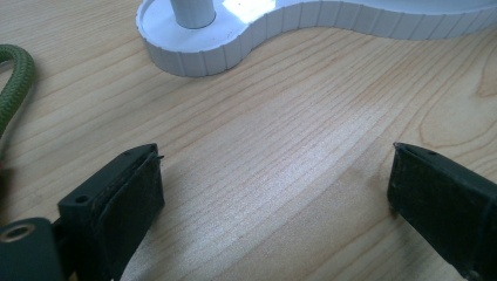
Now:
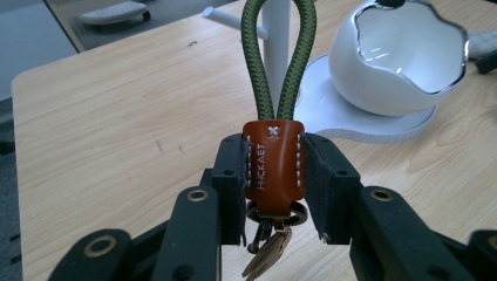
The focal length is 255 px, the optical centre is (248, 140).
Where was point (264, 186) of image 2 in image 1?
moved
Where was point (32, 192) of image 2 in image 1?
out of view
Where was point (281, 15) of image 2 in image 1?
out of view
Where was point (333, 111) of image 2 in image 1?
out of view
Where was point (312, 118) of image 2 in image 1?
out of view
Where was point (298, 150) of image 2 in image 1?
moved
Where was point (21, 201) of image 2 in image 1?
out of view
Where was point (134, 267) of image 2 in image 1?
on the gripper
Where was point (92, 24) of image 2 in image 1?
out of view
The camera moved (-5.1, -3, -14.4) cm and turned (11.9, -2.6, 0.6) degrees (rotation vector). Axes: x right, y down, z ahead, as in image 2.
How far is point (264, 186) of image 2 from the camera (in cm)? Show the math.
In image 1: it moved, so can't triangulate
Depth by eye ≈ 9.2 cm
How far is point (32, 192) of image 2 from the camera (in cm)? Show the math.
In image 1: out of view, so can't triangulate
Depth by eye ≈ 26.9 cm
